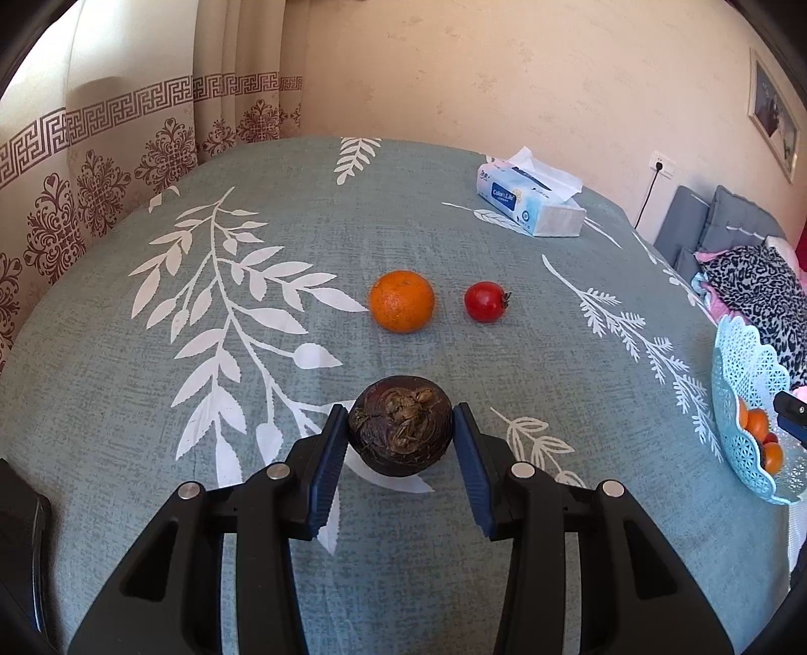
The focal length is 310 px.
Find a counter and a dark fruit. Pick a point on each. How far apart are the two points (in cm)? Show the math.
Counter: at (429, 201), depth ≈ 33.3 cm
Dark fruit: at (400, 426), depth ≈ 10.5 cm
Gap in the image plane ≈ 18.7 cm
Depth gap = 33.3 − 10.5 = 22.8 cm
Total distance = √(gap in the image plane² + depth gap²) = √(18.7² + 22.8²) = 29.5 cm
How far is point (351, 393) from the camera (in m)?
0.159
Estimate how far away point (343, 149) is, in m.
0.411
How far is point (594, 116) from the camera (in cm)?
79.9
